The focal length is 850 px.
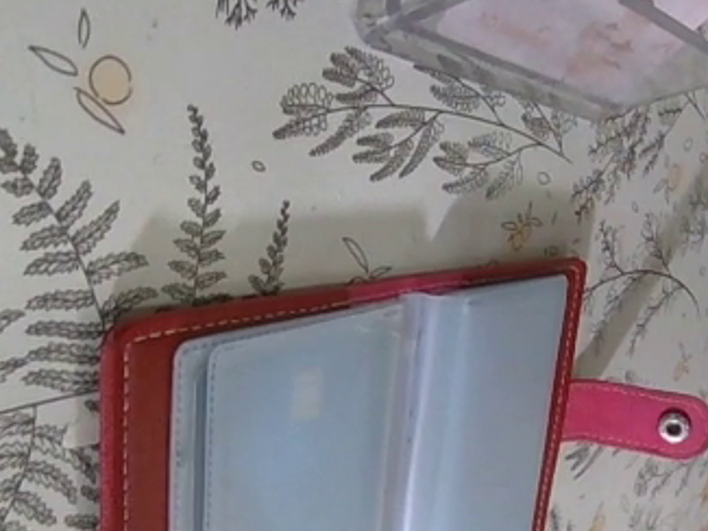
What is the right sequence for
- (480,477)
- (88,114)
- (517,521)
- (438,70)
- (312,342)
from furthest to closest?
1. (517,521)
2. (480,477)
3. (438,70)
4. (312,342)
5. (88,114)

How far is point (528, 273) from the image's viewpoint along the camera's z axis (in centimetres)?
23.1

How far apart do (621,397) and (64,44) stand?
20.5 centimetres

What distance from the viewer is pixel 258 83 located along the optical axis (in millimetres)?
156

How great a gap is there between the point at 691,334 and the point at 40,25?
0.958 feet

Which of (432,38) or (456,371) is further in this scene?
(456,371)

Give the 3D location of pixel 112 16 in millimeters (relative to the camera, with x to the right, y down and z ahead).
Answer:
(-37, -38, 134)

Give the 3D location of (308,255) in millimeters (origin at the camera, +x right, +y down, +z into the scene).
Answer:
(-9, -2, 174)

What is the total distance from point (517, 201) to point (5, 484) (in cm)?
14.6

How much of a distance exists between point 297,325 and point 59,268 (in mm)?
48

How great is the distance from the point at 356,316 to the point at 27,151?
0.07 meters

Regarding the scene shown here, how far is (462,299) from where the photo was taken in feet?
0.66

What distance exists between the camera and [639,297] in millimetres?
300

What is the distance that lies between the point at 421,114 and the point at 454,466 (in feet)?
0.29

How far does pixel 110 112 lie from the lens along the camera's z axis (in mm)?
136

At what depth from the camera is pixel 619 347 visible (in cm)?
29.6

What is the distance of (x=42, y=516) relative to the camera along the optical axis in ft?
0.46

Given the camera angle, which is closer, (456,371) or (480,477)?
(456,371)

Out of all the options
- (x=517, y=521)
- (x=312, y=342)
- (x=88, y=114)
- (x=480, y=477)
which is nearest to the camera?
(x=88, y=114)

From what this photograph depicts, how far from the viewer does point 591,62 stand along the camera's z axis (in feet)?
0.66

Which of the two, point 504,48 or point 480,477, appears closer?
point 504,48

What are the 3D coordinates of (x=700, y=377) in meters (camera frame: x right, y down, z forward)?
(0.152, 0.049, 0.366)

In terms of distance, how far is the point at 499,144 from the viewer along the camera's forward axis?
0.711 ft
